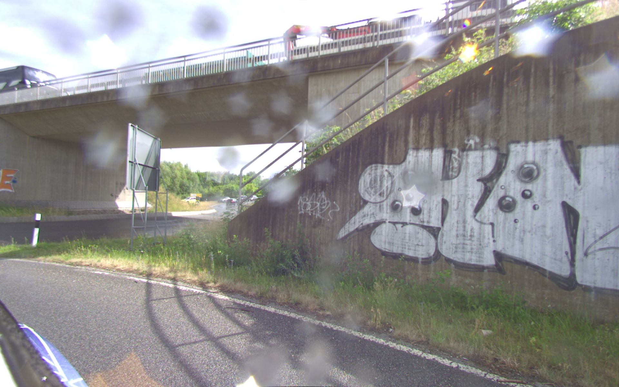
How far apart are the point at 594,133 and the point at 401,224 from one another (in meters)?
2.86

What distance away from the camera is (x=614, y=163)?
393 centimetres

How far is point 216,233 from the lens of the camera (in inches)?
385

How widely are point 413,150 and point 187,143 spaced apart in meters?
20.7

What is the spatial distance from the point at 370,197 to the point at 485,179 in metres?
1.95

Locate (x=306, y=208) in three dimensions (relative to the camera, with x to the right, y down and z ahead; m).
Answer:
(0.03, 0.34, 6.94)

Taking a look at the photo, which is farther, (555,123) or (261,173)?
(261,173)

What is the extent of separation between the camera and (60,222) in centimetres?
1719

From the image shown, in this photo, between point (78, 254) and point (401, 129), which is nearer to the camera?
point (401, 129)

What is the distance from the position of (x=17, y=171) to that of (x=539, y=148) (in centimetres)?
2756

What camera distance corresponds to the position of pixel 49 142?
74.4 feet

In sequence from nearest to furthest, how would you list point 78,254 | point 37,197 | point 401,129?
point 401,129 < point 78,254 < point 37,197

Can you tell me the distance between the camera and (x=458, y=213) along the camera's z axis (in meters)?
5.12

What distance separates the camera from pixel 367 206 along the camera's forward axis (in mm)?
6092

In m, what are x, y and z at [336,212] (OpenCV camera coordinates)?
(0.64, 0.38, 6.49)

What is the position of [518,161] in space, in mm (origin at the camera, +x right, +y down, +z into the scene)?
(3076, -429, 4618)

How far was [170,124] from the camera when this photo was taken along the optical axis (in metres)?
16.8

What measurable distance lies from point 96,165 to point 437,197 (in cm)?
2801

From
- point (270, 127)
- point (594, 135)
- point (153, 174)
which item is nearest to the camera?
point (594, 135)

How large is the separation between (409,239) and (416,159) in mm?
1343

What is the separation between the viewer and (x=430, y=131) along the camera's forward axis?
545cm

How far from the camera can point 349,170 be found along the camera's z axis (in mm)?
6397

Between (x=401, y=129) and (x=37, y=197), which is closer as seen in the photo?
(x=401, y=129)
